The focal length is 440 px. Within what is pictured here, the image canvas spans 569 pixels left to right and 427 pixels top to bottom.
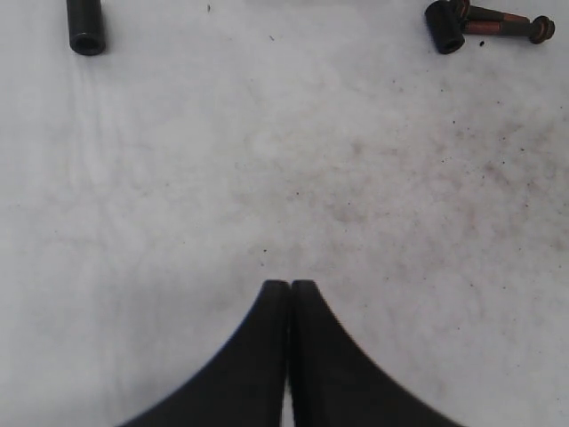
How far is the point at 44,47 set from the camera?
0.239 meters

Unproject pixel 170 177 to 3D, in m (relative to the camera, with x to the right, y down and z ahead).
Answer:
(-0.060, -0.009, 0.231)

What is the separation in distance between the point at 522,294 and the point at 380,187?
0.104 metres

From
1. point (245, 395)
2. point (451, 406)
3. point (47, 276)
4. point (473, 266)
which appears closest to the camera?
point (245, 395)

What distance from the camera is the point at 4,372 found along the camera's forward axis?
0.182 metres

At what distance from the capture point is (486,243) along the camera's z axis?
26.8 cm

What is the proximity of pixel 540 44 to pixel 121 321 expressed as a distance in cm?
36.0

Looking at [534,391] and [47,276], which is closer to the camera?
[47,276]

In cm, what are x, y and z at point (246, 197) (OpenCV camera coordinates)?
(-2.1, 0.2, 23.8)

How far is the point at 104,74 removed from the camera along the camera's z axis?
9.55 inches

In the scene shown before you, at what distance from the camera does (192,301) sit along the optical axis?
8.32 inches

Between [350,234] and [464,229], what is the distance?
7.5 centimetres

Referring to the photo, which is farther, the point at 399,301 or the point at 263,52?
the point at 263,52

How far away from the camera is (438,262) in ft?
0.836

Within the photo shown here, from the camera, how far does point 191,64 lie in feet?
0.852

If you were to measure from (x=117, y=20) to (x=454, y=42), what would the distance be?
0.733 feet

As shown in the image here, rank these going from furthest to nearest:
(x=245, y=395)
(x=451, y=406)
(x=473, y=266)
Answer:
(x=473, y=266)
(x=451, y=406)
(x=245, y=395)

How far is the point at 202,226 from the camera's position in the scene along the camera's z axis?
0.741 feet

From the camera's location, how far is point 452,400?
0.227m

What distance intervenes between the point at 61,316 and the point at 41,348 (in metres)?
0.015

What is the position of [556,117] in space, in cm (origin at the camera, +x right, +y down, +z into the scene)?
(19.8, -5.6, 32.5)

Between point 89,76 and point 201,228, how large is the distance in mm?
104

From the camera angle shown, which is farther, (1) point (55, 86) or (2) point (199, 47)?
(2) point (199, 47)
